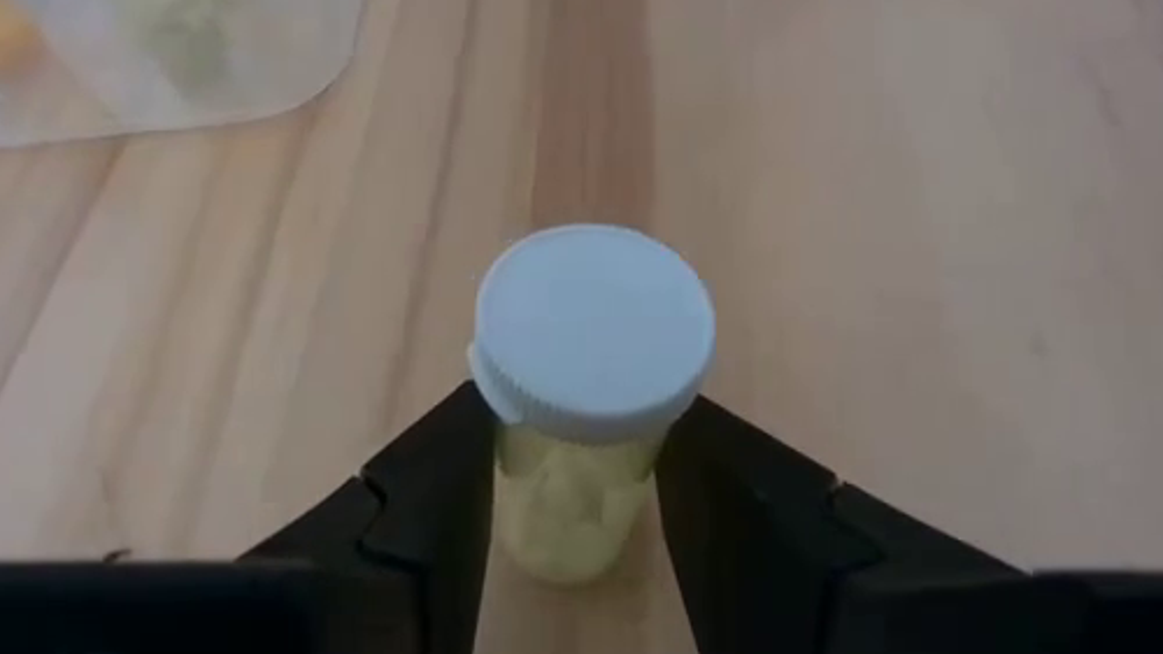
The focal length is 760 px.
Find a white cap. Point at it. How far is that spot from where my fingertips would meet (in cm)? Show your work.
Where the fingertips would meet: at (586, 427), depth ≈ 11.0 cm
White cap: at (591, 347), depth ≈ 8.5 cm
Ahead = object depth - fingertip depth = 8.5 - 11.0 = -2.5 cm
Right of the fingertips ≈ -0.2 cm
Down from the fingertips ≈ -1.3 cm
Distance = √(ahead² + right² + down²) = √((-2.5)² + (-0.2)² + (-1.3)²) = 2.8 cm
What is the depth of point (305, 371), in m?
0.16
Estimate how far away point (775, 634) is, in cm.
6.8
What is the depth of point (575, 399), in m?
0.08
